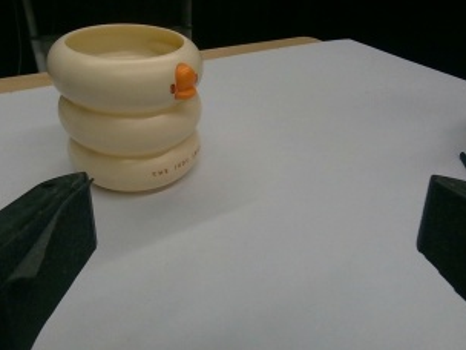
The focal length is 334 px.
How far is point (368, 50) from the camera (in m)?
0.62
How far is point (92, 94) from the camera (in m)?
0.20
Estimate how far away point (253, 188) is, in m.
0.27
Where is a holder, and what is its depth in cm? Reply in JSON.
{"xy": [127, 109], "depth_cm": 20.6}
